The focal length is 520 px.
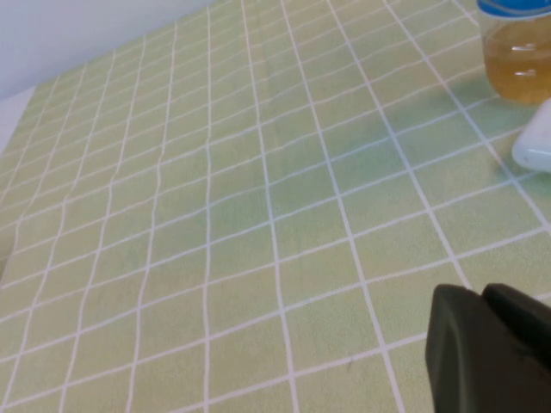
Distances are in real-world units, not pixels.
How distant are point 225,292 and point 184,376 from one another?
0.184 feet

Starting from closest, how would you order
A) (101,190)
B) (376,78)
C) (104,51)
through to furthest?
(376,78) → (101,190) → (104,51)

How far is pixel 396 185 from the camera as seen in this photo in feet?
1.068

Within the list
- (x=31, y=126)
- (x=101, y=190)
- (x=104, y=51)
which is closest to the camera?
(x=101, y=190)

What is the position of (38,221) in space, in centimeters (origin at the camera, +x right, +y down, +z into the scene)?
(-21.4, 0.7, 47.9)

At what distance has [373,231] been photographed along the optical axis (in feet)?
1.007

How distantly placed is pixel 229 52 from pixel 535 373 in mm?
543

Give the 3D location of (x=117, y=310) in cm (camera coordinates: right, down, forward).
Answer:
(-10.3, 6.5, 34.9)

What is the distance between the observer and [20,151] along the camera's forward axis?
61.7 cm

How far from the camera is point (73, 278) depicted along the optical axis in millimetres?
394

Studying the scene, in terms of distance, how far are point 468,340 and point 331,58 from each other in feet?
1.381

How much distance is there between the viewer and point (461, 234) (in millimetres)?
280

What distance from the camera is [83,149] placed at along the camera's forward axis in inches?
21.67

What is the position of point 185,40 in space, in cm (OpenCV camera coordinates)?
(-10.8, -21.8, 65.4)

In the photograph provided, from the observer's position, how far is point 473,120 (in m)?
0.339

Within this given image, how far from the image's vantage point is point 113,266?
0.385m

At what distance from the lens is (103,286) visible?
0.373m

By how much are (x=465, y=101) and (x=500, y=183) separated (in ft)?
0.279

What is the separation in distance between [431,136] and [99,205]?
0.926 ft

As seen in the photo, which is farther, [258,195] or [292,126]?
[292,126]

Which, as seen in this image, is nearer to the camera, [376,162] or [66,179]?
[376,162]

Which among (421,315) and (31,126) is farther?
(31,126)

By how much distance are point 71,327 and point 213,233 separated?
114 mm
